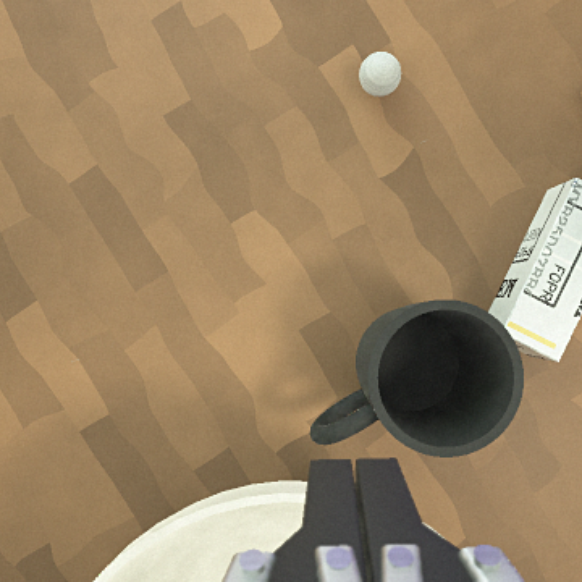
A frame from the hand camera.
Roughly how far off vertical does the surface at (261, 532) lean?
45°.
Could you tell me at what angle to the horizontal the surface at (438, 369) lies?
0°.
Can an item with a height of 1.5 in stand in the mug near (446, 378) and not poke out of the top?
Yes.
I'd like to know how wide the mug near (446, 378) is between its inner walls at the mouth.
2.7 in.
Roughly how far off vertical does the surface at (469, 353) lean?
4°.
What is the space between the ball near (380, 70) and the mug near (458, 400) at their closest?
5.1 in.
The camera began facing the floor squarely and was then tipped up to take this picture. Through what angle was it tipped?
2°.
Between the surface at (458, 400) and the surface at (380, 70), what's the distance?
7.9 in.
